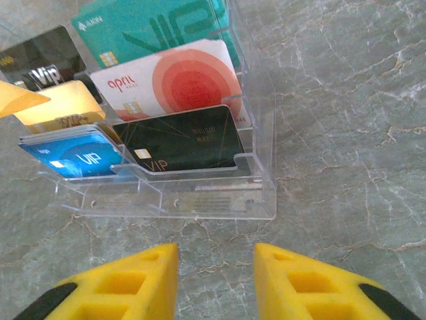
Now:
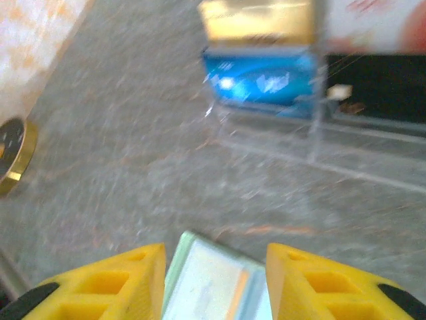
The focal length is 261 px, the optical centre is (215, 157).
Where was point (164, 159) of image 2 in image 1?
[37, 247]
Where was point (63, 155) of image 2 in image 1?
out of view
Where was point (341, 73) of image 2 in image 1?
[134, 139]
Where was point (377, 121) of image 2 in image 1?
[182, 171]
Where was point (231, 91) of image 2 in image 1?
[66, 168]
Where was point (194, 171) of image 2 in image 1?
[65, 252]
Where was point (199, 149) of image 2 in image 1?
[67, 227]
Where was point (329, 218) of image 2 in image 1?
[181, 267]
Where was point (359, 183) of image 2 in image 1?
[198, 224]
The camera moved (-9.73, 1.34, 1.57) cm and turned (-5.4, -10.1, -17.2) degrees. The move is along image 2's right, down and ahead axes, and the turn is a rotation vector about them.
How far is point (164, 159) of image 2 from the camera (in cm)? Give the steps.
Match in image 1: (37, 247)
Lens distortion: small
Corrected for the turn = (37, 247) rotated by (5.4, 10.1, 17.2) degrees = (87, 170)
Disparity in x = 87 - 164 = -77 px
Pixels from centre = 87 - 215 = -128 px
Depth = (focal length × move right - pixels from centre × move ahead) / disparity = (261 × (-9.73) - (-128) × 1.57) / (-77) = (-2539.53 - (-200.96)) / (-77) = -2338.57 / (-77) = 30.4 cm
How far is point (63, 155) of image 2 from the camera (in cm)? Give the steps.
Match in image 1: out of view, so can't triangulate
Depth ≈ 40.1 cm
